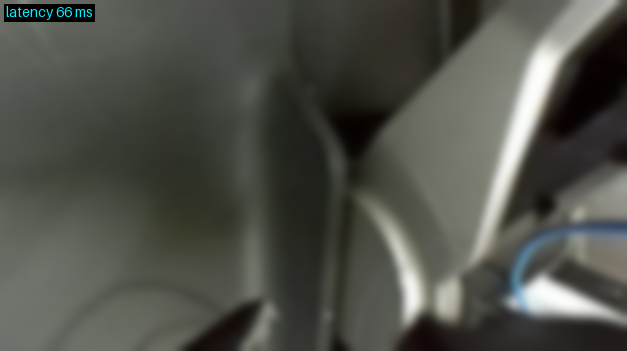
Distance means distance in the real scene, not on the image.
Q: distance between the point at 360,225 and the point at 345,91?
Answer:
around 12.1 cm
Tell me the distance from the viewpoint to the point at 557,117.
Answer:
around 13.5 cm
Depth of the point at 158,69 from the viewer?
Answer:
around 15.2 cm
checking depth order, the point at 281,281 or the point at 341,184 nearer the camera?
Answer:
the point at 341,184
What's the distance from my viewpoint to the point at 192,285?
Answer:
around 18.4 cm
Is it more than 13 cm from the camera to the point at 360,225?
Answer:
yes
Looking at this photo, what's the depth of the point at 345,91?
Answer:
around 25.5 cm
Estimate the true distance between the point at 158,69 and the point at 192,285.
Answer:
around 11.3 cm
